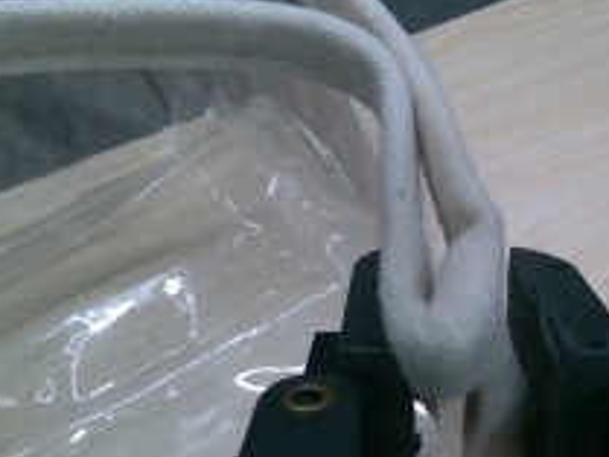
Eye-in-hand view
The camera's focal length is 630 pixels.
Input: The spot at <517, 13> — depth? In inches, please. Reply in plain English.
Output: The spot at <517, 13> appears at a camera distance of 14 in.
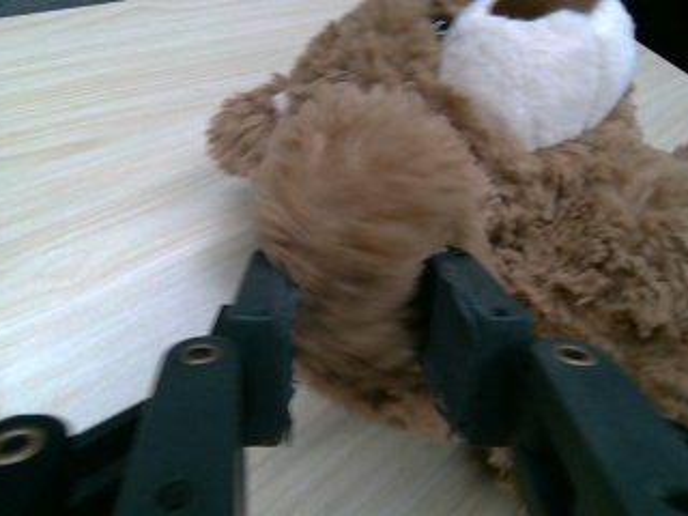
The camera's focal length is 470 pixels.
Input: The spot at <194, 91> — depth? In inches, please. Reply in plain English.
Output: The spot at <194, 91> appears at a camera distance of 10 in.
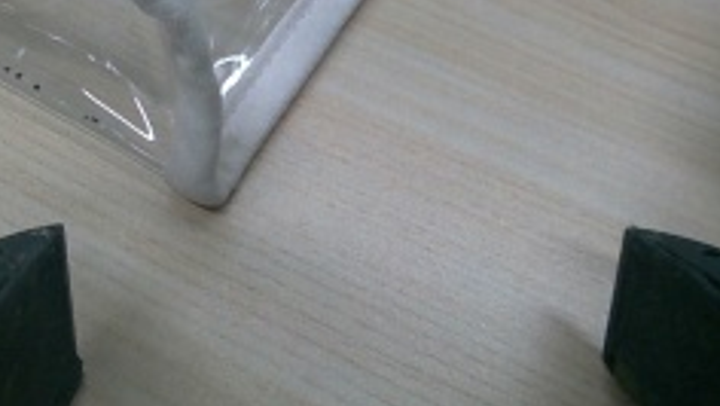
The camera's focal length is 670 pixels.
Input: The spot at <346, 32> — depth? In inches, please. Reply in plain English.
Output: The spot at <346, 32> appears at a camera distance of 5 in.
